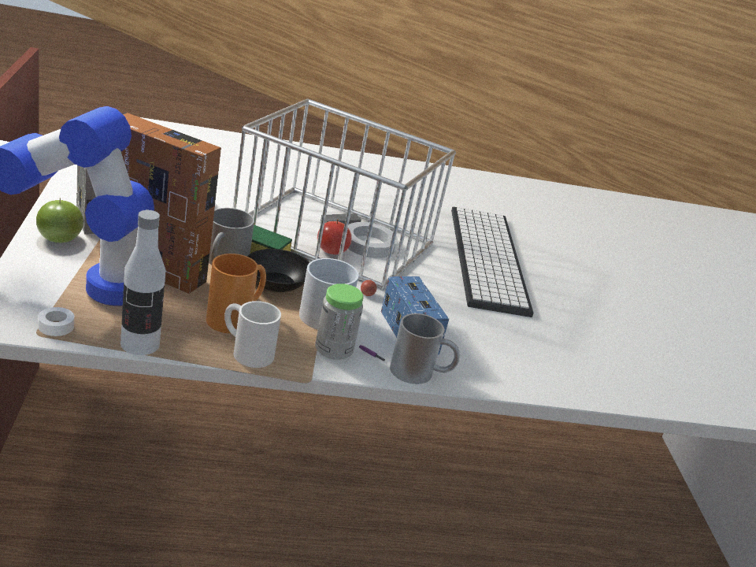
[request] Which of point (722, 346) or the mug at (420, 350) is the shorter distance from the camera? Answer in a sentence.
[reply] The mug at (420, 350) is closest.
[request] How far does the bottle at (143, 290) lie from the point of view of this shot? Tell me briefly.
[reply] Close to 1.30 m.
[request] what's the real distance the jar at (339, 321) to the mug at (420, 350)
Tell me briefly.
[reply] About 0.14 m, straight-line.
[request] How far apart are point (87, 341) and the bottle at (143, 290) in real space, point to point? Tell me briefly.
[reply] Somewhere around 0.15 m.
